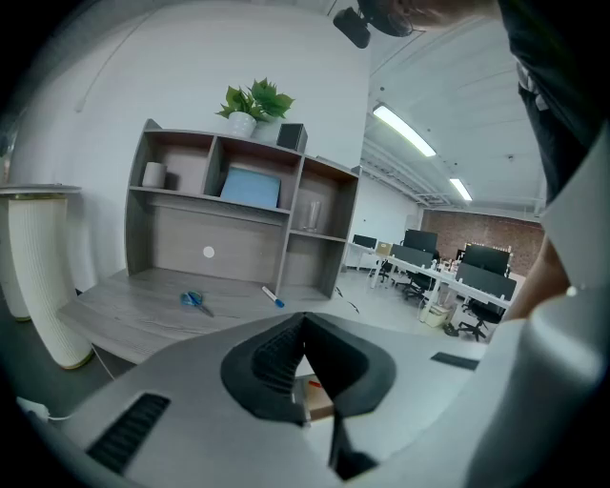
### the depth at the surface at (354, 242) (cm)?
346.7 centimetres

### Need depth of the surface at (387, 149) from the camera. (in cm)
228.4 centimetres

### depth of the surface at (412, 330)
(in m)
1.451 metres

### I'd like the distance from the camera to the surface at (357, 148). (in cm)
65.3 centimetres

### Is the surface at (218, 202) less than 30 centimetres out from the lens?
no

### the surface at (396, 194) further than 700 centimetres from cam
no

